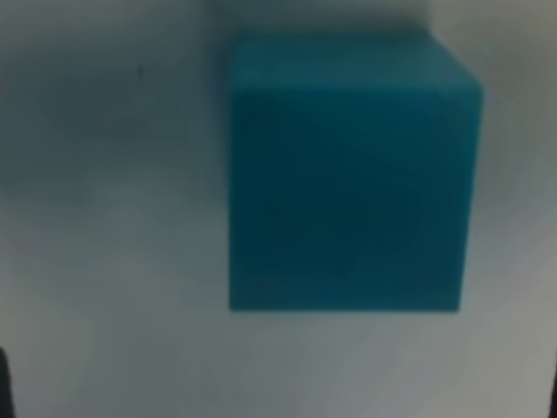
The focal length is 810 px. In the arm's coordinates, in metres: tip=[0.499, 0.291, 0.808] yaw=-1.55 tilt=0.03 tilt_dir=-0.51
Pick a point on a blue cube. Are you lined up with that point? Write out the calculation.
Blue cube: at (354, 127)
Going straight down, the gripper lands at: (287, 301)
Offset right in the picture ≈ 0.011 m
Offset up in the picture ≈ 0.032 m
Picture right, in the arm's axes = (cos(yaw), sin(yaw)) = (cos(-1.55), sin(-1.55)) = (0.021, -1.000)
Picture up, in the arm's axes = (-sin(yaw), cos(yaw)) = (1.000, 0.021)
Move = offset right · picture right + offset up · picture up = 0.011 · (0.021, -1.000) + 0.032 · (1.000, 0.021) = (0.032, -0.010) m
New position = tip + move = (0.499, 0.291) + (0.032, -0.010) = (0.531, 0.281) m
Distance to move = √(0.032² + (-0.010)²) = 0.034 m
Lined up (within 0.02 m)? 0.034 ≥ 0.02, so no
